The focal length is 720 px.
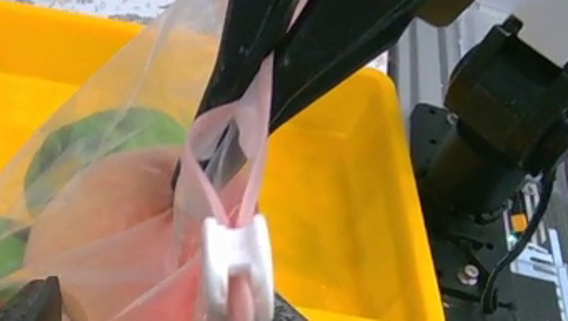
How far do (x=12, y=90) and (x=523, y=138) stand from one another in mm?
366

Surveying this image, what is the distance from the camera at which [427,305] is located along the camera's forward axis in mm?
430

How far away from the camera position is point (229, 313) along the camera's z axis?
0.435 feet

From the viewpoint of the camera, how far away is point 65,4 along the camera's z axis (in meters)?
0.64

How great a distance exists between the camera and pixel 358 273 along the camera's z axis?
507 mm

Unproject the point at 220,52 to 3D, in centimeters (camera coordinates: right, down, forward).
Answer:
(-1.5, -2.4, 16.4)

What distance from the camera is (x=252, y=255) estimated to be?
5.20 inches

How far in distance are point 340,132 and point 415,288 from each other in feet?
0.62

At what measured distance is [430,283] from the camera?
0.44 metres

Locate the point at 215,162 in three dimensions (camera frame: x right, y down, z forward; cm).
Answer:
(-1.6, 0.0, 15.8)

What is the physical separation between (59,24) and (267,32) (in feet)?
1.33

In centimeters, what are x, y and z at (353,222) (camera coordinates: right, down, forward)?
(4.8, 4.6, 54.0)

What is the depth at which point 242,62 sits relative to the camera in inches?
6.40

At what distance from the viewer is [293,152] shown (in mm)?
580

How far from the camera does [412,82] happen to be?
27.41 inches

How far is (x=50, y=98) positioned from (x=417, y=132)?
30.2cm
